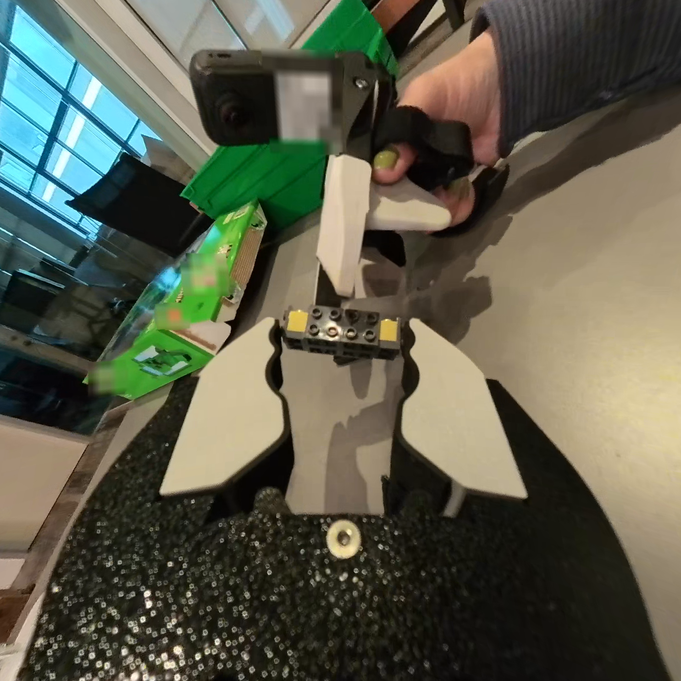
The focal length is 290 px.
**Question:** So how far away from us is point x=57, y=398 in this picture (inches)?
**Answer:** 120

**Question:** Is point x=215, y=316 more in the foreground than point x=192, y=227? Return a boolean.
**Answer:** True

**Question:** does the camera sit more than 10 inches from point x=593, y=91
Return a boolean.
**Answer:** False

**Question:** Which of these is closer to the viewer: point x=551, y=12 or point x=252, y=62?
**Answer:** point x=551, y=12

**Question:** Judge whether point x=184, y=169 lies more than 94 inches away from the camera. Return a boolean.
**Answer:** True

**Question:** Any idea how far point x=252, y=62 is from point x=192, y=227 (inches)?
**Answer:** 37

**Question:** how far apart point x=184, y=169 and point x=57, y=398
Use inches.
**Answer:** 119

